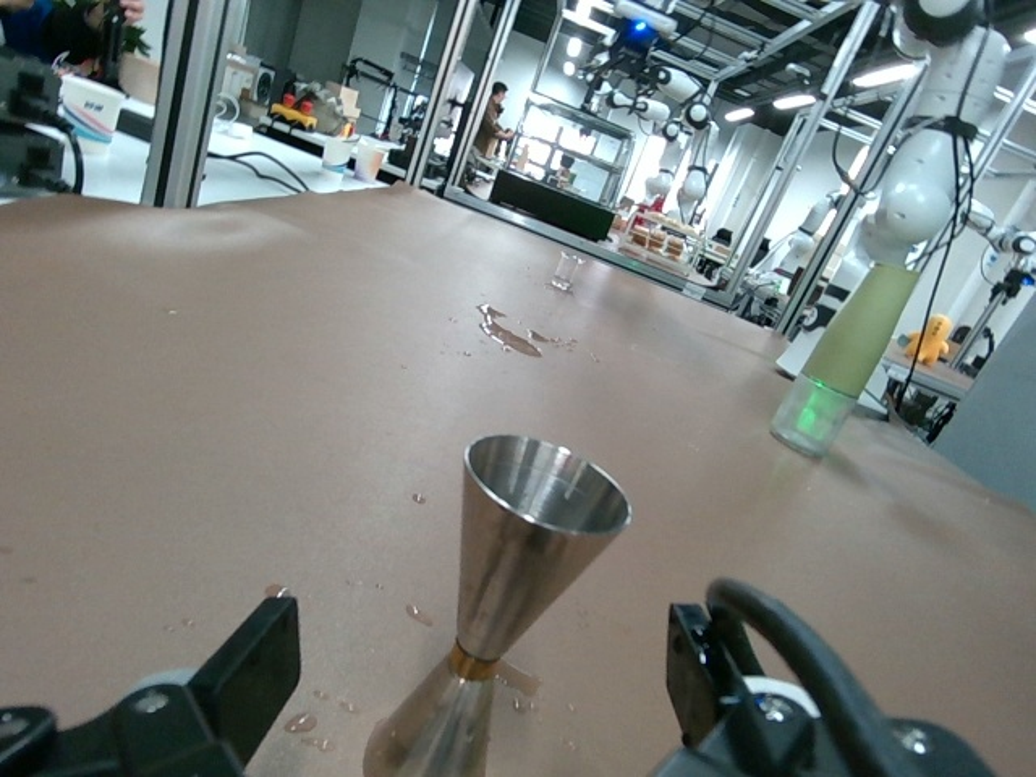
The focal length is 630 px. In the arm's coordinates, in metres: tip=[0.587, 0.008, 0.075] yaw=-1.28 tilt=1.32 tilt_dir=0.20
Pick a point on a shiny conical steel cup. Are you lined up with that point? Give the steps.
Shiny conical steel cup: pixel (523, 565)
Going straight down, the gripper lands at: (483, 632)
Gap right in the image ~ 0.003 m
Gap up in the image ~ -0.001 m
Image right, in the arm's axes = (cos(yaw), sin(yaw)) = (cos(-1.28), sin(-1.28)) = (0.287, -0.958)
Image up, in the arm's axes = (-sin(yaw), cos(yaw)) = (0.958, 0.287)
Move = gap right * image right + gap up * image up = 0.003 * (0.287, -0.958) + (-0.001) * (0.958, 0.287) = (0.000, -0.003) m
Target = tip + move = (0.587, 0.008) + (0.000, -0.003) = (0.587, 0.005) m
Distance to move = sqrt(0.000**2 + (-0.003)**2) = 0.003 m
Lined up (within 0.02 m)? 0.003 < 0.02, so yes
